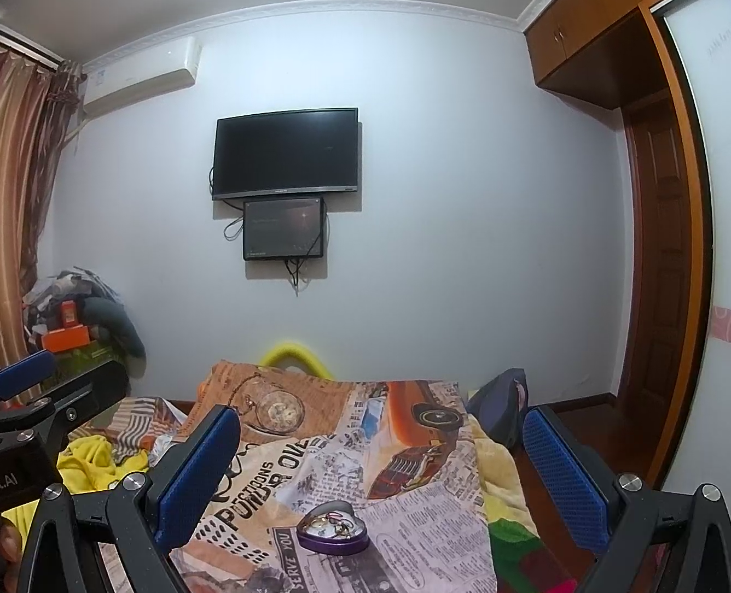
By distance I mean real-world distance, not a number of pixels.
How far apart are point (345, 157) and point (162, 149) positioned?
42.03 inches

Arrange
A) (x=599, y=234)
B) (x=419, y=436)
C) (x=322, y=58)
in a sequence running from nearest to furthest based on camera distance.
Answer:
1. (x=419, y=436)
2. (x=322, y=58)
3. (x=599, y=234)

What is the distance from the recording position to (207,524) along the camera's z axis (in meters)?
0.359

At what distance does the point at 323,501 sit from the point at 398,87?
72.35 inches

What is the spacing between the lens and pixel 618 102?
1451mm

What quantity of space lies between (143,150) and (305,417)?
178.6 centimetres

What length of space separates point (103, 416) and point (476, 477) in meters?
1.331

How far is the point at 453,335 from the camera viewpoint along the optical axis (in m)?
1.731

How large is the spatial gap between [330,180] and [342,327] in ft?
2.392

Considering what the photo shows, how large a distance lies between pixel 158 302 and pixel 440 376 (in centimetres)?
161.7

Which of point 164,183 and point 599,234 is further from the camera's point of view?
point 599,234

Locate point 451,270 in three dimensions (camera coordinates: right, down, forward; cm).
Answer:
(43.6, -13.4, 169.1)

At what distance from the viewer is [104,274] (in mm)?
1587

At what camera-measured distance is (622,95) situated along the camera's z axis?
134.7 centimetres

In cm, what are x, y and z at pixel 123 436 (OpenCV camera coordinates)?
(-86.9, 47.9, 89.7)

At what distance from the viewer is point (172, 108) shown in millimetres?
1511

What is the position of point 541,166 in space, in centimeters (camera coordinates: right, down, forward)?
(99.7, -75.8, 164.6)

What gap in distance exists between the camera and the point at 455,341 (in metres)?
1.736

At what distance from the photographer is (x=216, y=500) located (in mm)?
453

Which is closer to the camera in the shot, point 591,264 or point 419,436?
point 419,436

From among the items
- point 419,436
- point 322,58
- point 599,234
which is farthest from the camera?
point 599,234

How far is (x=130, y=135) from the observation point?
59.32 inches
